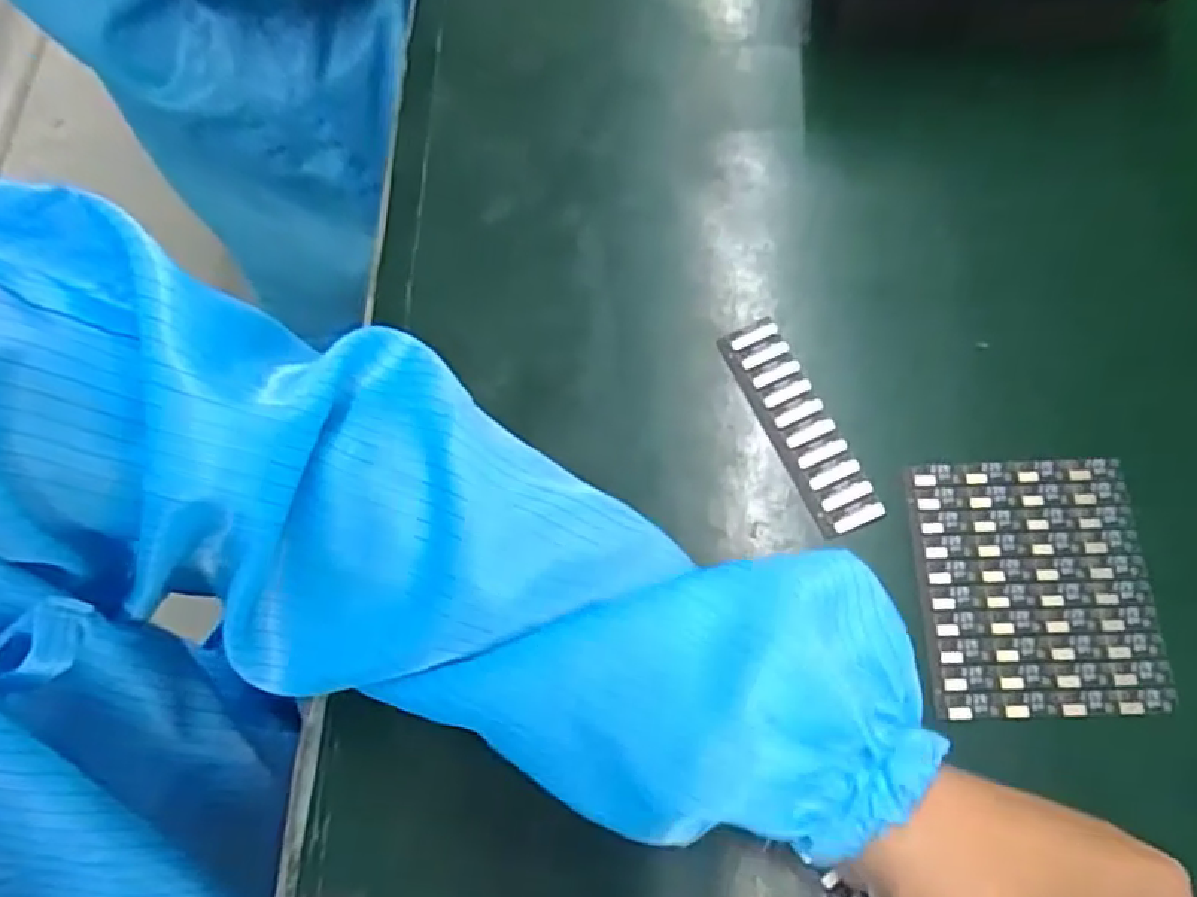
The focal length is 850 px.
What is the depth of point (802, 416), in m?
0.336
